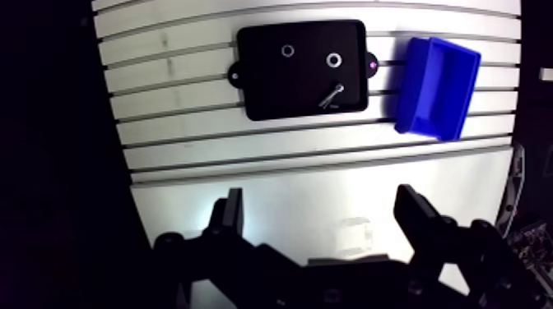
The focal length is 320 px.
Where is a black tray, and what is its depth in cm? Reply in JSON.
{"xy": [267, 103], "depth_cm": 50.1}
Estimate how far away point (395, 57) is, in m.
0.48
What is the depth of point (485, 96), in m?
0.49
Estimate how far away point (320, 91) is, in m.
0.49
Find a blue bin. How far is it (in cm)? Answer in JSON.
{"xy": [436, 85], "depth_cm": 49.0}
